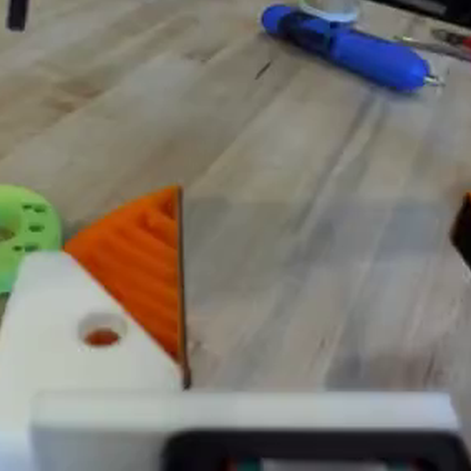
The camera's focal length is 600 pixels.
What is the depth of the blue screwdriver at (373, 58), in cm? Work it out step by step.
True size: about 22.0 cm
Edge pixels: (263, 17), (442, 84)
Apparent size = sqrt((442 - 263)^2 + (84 - 17)^2) = 191 px
Distance = focal length * true size / apparent size = 600 * 22.0 / 191 = 69.1 cm
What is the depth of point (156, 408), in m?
0.091
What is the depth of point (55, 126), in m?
0.521
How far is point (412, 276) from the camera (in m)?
0.426
